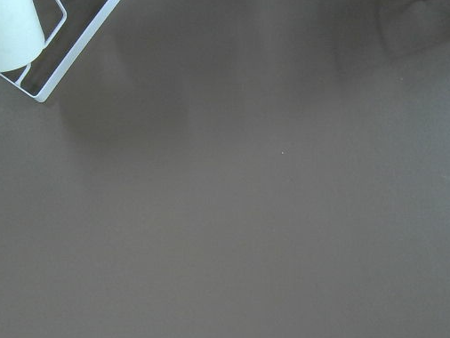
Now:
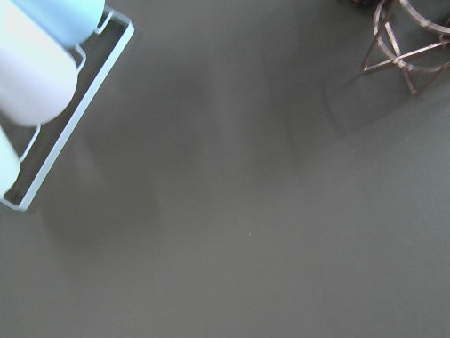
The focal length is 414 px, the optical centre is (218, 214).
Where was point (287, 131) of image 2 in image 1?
[334, 49]
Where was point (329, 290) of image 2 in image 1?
[357, 221]
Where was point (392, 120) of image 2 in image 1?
[447, 50]
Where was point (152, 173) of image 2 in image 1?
[183, 78]
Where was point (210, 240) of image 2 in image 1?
[237, 156]
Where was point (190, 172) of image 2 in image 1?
[224, 81]
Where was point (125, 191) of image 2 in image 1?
[152, 95]
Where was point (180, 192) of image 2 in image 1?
[211, 102]
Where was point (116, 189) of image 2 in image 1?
[142, 91]
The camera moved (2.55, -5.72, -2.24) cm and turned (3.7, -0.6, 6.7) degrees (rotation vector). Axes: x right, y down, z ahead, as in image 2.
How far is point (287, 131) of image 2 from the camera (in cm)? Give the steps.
In image 1: (334, 49)
Lens distortion: small
Without the rotation = (334, 49) rotated by (-3.7, 0.6, -6.7) degrees = (318, 67)
Shift in y = 67 - 131 = -64 px
Pixels from centre = 67 - 214 = -147 px
Depth = (focal length * move down - pixels from centre * move ahead) / shift = (414 * (-5.72) - (-147) * (-2.24)) / (-64) = (-2368.08 - 329.28) / (-64) = -2697.36 / (-64) = 42.1 cm
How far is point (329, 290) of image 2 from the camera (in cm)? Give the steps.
In image 1: (357, 221)
Lens distortion: small
Without the rotation = (357, 221) rotated by (-3.7, 0.6, -6.7) degrees = (364, 231)
Shift in y = 231 - 290 = -59 px
Pixels from centre = 231 - 214 = 17 px
Depth = (focal length * move down - pixels from centre * move ahead) / shift = (414 * (-5.72) - 17 * (-2.24)) / (-59) = (-2368.08 - (-38.08)) / (-59) = -2330 / (-59) = 39.5 cm
